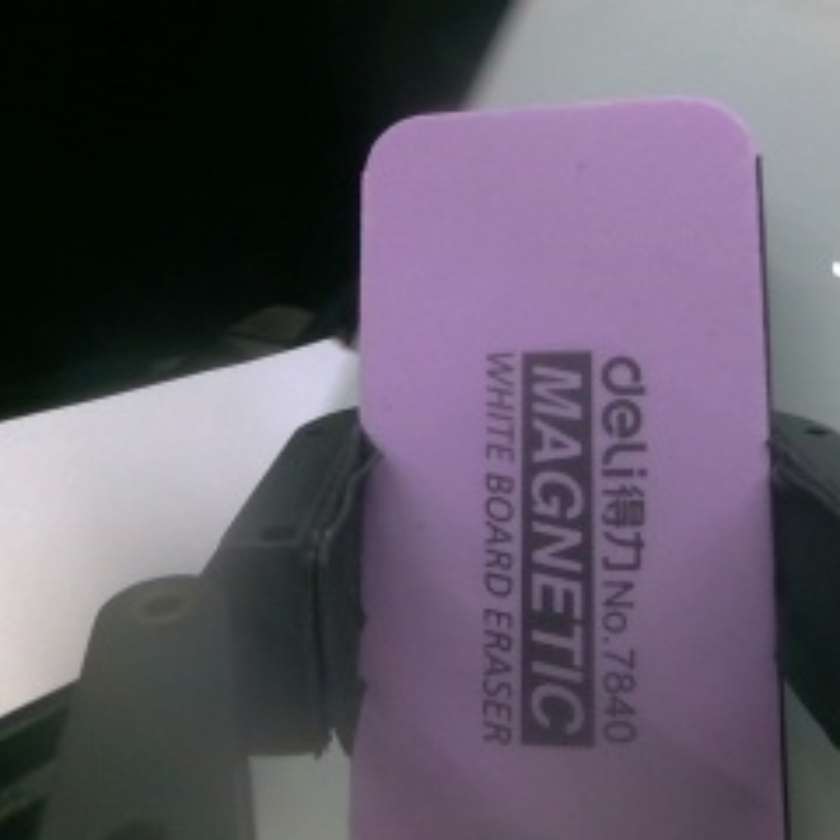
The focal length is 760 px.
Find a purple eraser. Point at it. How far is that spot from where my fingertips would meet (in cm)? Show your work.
Where the fingertips would meet: pixel (548, 463), depth ≈ 11.2 cm
Purple eraser: pixel (568, 708), depth ≈ 7.9 cm
Forward = object depth − fingertip depth = 7.9 − 11.2 = -3.3 cm
Right of the fingertips ≈ -0.1 cm
Down from the fingertips ≈ 2.4 cm
Total distance = √(forward² + right² + down²) = √((-3.3)² + (-0.1)² + 2.4²) = 4.1 cm
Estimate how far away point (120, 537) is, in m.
0.361
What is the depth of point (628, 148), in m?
0.085
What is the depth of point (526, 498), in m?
0.082
